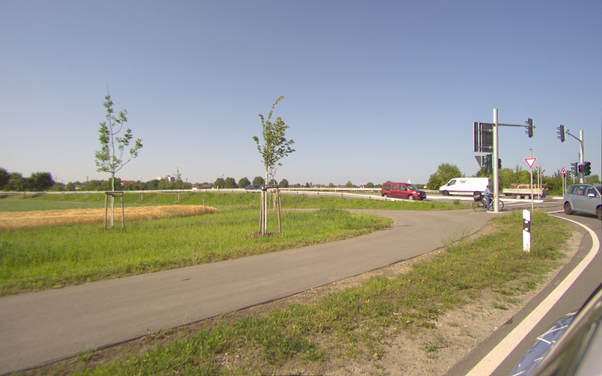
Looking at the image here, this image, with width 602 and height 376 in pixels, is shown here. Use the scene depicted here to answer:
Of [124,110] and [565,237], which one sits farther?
[124,110]

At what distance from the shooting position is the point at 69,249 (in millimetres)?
8111

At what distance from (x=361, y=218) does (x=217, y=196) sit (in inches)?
1603

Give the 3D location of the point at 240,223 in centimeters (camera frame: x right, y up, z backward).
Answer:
(-293, -195, -1624)

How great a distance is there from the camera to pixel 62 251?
7.72m

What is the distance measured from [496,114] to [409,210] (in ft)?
25.4

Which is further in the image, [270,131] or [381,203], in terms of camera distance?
[381,203]

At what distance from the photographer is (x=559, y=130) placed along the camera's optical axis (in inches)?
973

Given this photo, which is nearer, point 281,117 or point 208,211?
point 281,117

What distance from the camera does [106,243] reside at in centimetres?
944

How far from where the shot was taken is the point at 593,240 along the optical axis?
8634 millimetres

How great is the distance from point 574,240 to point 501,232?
1960mm

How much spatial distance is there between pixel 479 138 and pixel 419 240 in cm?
1257

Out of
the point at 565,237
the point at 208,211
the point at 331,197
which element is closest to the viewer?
the point at 565,237

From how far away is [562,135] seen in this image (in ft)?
80.6

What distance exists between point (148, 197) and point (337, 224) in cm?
6295

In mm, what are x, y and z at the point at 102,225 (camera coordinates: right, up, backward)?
(-8741, -1780, -13997)

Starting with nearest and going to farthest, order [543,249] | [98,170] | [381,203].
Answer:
1. [543,249]
2. [98,170]
3. [381,203]

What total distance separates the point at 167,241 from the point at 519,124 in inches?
876

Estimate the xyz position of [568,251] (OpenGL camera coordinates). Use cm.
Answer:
(628, -148, -720)

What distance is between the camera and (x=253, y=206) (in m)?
30.3

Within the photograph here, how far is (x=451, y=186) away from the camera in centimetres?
3915

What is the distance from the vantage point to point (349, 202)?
32037mm
